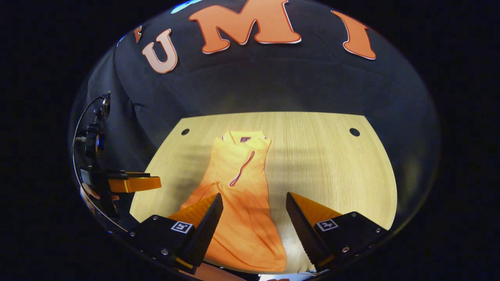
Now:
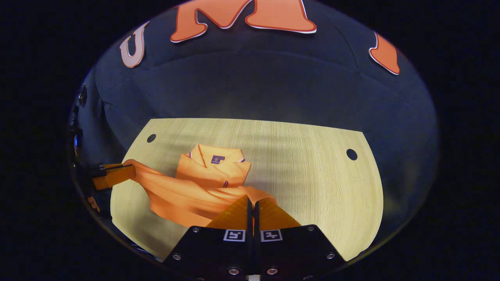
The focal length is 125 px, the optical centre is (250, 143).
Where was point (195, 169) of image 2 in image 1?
[227, 147]
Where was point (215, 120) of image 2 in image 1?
[239, 114]
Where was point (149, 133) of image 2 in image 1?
[182, 128]
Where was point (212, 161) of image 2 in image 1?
[241, 141]
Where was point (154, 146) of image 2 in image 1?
[188, 137]
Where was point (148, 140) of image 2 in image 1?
[182, 133]
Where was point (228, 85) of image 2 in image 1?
[248, 85]
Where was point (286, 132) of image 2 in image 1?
[297, 119]
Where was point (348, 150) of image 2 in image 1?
[351, 129]
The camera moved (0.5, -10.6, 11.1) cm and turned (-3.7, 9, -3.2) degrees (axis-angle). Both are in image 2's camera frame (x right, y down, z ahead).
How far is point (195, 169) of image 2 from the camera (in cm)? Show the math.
Match in image 1: (227, 147)
Lens distortion: too large to triangulate
Depth by eye ≈ 34.4 cm
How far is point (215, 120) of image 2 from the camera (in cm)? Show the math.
Match in image 1: (239, 114)
Lens distortion: too large to triangulate
Depth by eye ≈ 51.2 cm
